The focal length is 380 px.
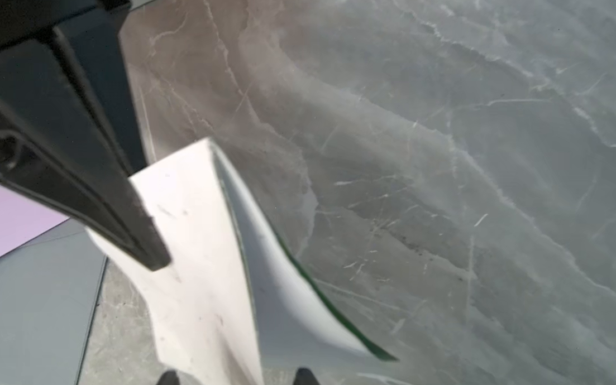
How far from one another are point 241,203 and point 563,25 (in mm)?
342

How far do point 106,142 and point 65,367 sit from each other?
15.9 centimetres

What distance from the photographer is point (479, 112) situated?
0.964 ft

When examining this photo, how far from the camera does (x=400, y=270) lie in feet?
0.805

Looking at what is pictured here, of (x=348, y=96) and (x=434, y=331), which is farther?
(x=348, y=96)

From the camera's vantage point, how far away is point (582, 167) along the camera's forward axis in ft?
0.939

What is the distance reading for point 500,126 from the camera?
0.956ft

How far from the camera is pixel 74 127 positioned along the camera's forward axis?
0.336 feet

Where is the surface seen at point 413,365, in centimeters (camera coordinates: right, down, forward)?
(5.5, 8.9, 22.7)

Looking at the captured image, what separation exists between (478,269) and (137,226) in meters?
0.207

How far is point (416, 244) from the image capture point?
25.3 centimetres

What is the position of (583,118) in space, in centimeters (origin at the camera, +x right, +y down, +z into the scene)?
(18.6, -4.9, 30.1)

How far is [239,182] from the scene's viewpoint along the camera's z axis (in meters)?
0.095

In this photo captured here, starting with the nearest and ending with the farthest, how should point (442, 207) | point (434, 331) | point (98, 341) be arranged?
1. point (98, 341)
2. point (434, 331)
3. point (442, 207)

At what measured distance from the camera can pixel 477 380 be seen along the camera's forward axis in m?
0.229

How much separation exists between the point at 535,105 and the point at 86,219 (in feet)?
0.995

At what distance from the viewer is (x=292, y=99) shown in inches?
11.08

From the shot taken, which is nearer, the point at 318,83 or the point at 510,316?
the point at 510,316

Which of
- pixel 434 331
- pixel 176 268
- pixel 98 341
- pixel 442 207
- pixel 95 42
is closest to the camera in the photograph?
pixel 95 42

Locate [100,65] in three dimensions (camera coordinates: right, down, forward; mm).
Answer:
(-66, -38, 107)

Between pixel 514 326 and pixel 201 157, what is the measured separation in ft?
0.720

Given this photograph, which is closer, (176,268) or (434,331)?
(176,268)

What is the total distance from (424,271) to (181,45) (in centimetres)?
23.5
